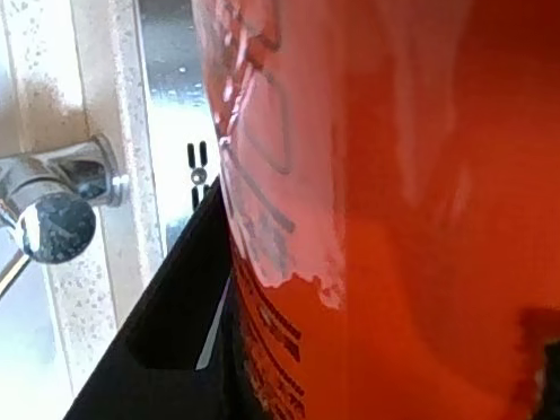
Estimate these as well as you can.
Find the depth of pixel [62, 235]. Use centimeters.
approx. 46 centimeters
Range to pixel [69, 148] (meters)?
approx. 0.52 meters
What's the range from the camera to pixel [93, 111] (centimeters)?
approx. 53 centimeters
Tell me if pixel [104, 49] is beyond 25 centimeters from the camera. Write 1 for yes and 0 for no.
1
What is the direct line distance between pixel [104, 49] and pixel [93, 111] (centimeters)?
approx. 6 centimeters
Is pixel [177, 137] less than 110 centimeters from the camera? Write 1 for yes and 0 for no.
1
